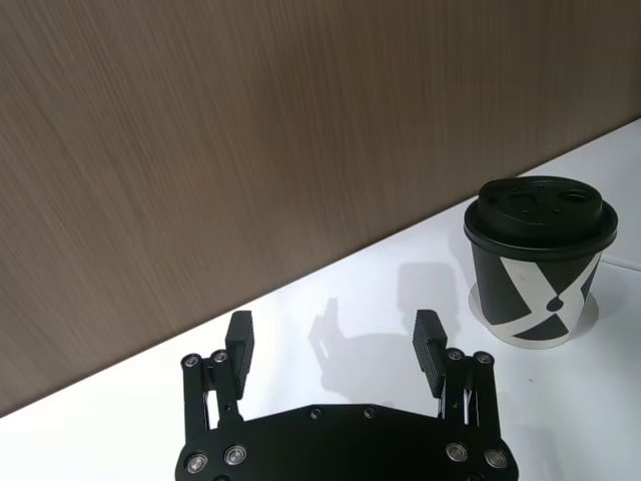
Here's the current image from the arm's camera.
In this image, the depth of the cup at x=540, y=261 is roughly 22.6 centimeters.
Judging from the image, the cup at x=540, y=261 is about 11.5 centimeters long.
